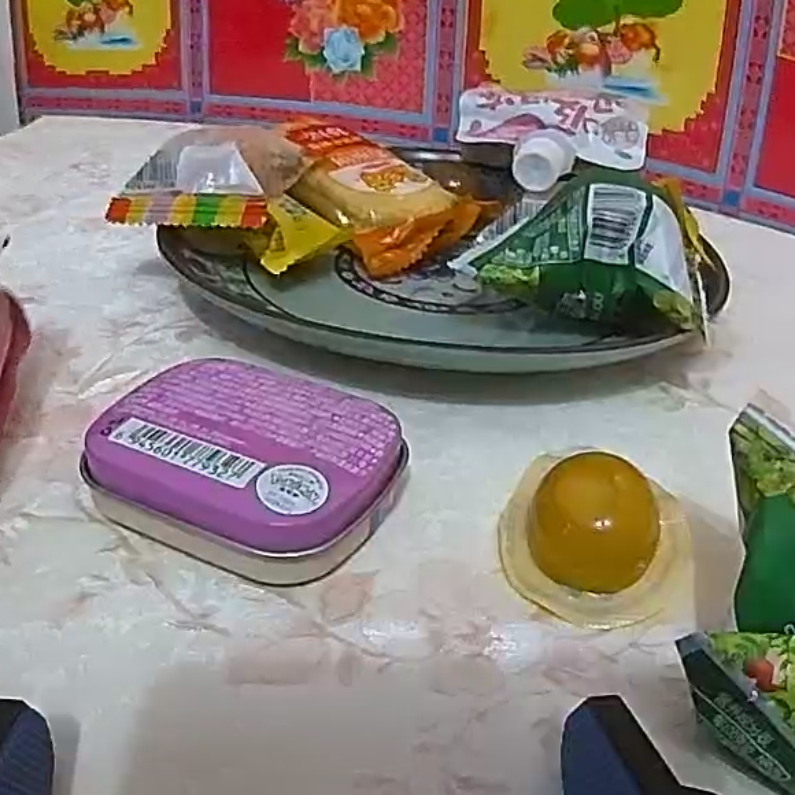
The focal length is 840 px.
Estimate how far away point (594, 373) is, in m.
0.215
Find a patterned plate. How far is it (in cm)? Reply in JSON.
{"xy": [403, 313], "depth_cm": 23.2}
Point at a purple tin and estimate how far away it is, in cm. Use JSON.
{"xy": [251, 468], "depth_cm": 15.2}
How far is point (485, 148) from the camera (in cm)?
27.7
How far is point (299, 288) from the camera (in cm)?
24.1
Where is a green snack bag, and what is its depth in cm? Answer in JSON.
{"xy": [601, 251], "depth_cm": 19.6}
